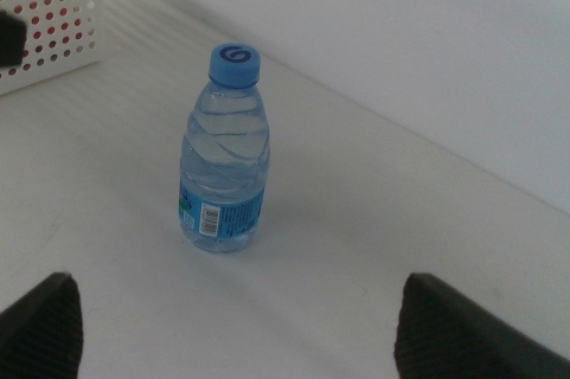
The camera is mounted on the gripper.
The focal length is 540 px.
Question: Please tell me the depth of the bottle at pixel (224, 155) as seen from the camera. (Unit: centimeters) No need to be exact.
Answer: 36 centimeters

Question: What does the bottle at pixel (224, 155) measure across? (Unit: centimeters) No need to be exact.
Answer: 6 centimeters

